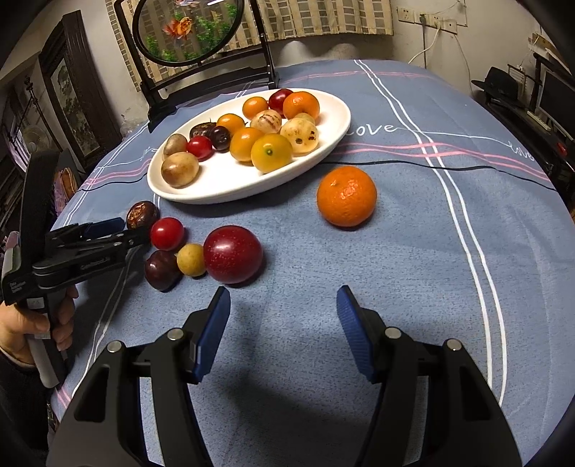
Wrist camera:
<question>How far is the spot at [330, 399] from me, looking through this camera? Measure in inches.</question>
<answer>3.6 in</answer>
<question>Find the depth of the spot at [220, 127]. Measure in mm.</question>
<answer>239 mm</answer>
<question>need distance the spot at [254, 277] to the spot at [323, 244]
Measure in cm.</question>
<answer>5.3 cm</answer>
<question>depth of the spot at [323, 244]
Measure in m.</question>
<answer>0.154 m</answer>
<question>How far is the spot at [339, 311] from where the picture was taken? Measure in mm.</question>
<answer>116 mm</answer>
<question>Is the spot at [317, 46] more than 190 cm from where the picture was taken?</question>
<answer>no</answer>
